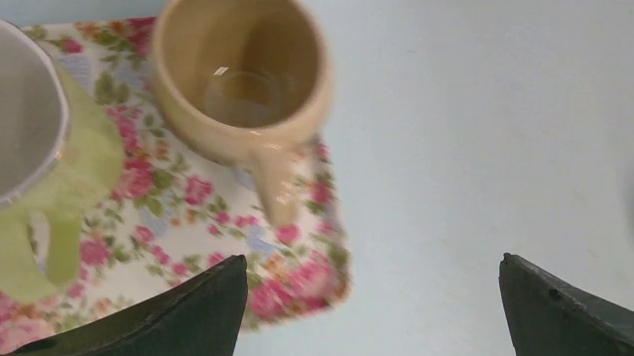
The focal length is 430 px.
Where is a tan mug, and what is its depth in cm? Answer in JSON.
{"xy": [242, 73], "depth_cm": 29.4}
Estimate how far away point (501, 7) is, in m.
0.367
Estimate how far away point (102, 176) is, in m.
0.230
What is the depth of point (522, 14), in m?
0.373
